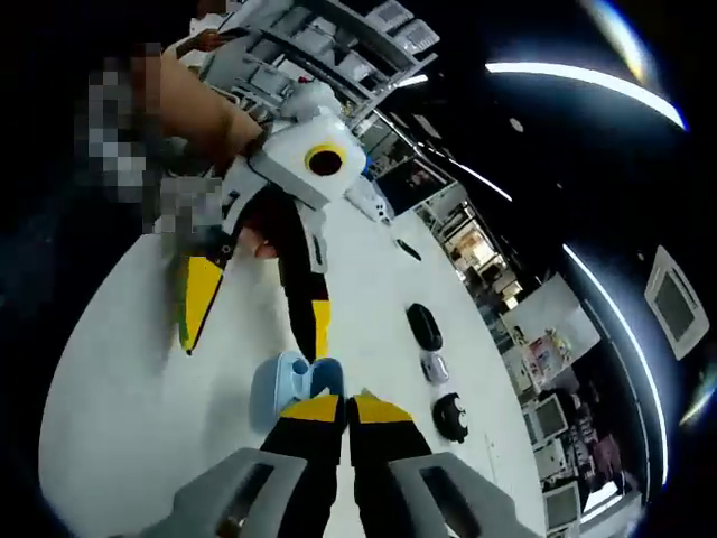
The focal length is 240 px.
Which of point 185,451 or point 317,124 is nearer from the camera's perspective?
point 185,451

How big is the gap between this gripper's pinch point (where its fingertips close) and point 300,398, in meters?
0.041

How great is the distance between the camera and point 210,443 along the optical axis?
9.6 cm

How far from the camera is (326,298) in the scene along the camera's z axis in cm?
17.7

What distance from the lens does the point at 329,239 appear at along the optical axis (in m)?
0.367

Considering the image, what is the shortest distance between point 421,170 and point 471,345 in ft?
1.998

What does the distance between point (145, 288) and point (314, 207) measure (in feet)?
0.486

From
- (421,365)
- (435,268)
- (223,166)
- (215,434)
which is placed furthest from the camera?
(435,268)

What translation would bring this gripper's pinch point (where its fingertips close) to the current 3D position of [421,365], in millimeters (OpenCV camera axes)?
(95, 65, 195)

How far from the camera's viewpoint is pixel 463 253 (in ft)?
17.099

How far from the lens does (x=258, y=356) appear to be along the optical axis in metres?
0.161

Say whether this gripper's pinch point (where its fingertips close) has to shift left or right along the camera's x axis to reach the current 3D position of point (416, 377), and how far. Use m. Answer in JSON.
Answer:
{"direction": "right", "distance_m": 0.079}

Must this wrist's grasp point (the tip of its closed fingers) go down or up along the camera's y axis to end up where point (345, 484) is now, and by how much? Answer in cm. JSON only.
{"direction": "down", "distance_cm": 9.6}

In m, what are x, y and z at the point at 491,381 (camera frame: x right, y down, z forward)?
(0.403, 0.277, 0.543)

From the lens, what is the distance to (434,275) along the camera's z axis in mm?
744

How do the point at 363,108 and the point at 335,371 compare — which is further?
the point at 363,108

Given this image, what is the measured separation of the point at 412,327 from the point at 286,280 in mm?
261

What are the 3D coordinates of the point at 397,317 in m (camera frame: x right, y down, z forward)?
(0.074, 0.052, 0.361)

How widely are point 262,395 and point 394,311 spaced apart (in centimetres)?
29.3

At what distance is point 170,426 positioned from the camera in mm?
85

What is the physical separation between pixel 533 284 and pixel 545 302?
0.551 meters

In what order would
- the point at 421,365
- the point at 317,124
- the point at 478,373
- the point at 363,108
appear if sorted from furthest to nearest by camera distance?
the point at 363,108 → the point at 478,373 → the point at 421,365 → the point at 317,124

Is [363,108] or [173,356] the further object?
[363,108]

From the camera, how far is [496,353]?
2.678 feet

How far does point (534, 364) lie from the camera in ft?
8.460

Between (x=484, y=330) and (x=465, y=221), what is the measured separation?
198.58 inches

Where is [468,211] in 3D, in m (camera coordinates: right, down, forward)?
(2.881, -1.758, 4.991)
